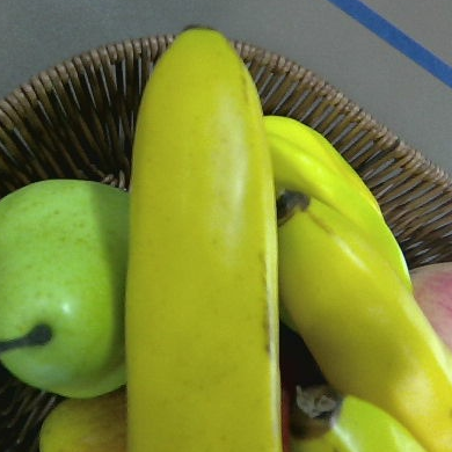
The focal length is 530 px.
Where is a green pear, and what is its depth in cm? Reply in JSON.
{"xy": [45, 263], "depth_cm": 13.9}
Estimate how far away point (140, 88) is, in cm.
20.5
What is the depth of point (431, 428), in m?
0.14
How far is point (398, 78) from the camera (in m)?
0.28
